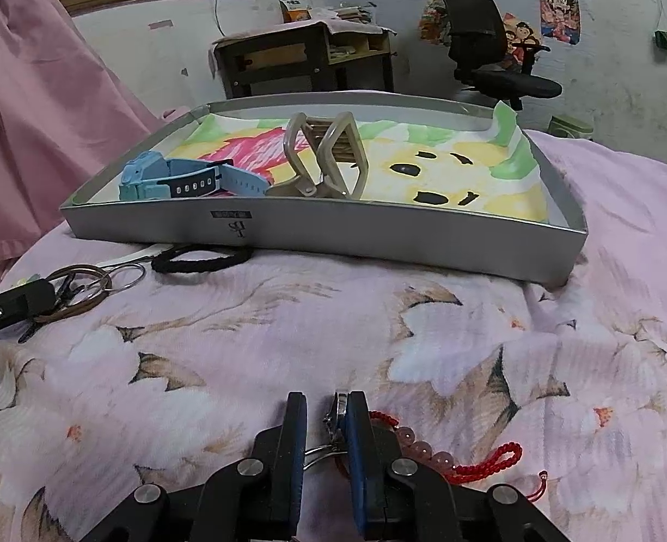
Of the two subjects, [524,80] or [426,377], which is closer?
[426,377]

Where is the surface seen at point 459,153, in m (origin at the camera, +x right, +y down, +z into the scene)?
(0.113, -0.109, 0.276)

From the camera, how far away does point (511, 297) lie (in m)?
0.14

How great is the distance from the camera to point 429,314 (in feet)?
0.45

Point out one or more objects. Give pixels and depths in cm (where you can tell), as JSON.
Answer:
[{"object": "black hair tie", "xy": [201, 258]}, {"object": "blue watch", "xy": [177, 179], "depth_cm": 20.0}, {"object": "pink bead bracelet", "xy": [431, 458]}]

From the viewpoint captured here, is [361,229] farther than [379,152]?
No

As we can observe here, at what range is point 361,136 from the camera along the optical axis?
305 mm

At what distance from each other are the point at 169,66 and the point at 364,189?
36.69 inches

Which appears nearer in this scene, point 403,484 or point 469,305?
point 403,484

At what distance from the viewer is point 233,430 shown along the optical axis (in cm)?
10.2

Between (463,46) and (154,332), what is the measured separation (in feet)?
5.77

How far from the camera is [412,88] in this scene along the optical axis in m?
1.83

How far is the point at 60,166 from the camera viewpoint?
1.399 ft

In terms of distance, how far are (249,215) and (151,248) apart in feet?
0.27

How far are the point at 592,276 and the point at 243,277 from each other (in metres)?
0.19

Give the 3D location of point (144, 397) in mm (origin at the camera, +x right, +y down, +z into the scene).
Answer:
(-71, 45, 103)

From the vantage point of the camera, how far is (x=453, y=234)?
14.6 cm

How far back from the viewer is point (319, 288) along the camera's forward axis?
5.78 inches
